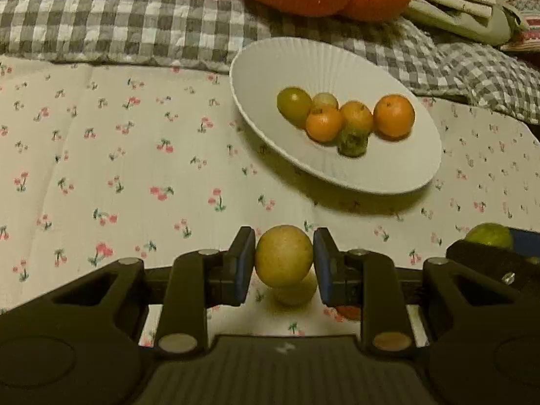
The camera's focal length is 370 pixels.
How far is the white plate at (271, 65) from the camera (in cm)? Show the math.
Actual size ≈ 20.3 cm
Edges: (232, 63), (438, 166)
Apparent size = √((438 - 232)² + (166 - 63)²) = 230 px
Depth = focal length × actual size / apparent size = 370 × 20.3 / 230 = 32.7 cm
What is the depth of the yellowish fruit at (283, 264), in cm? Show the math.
Actual size ≈ 2.6 cm
Edges: (283, 225), (283, 287)
Apparent size = 287 - 225 = 62 px
Depth = focal length × actual size / apparent size = 370 × 2.6 / 62 = 15.5 cm
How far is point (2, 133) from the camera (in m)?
0.237
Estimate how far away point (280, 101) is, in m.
0.316
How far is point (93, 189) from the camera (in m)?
0.233
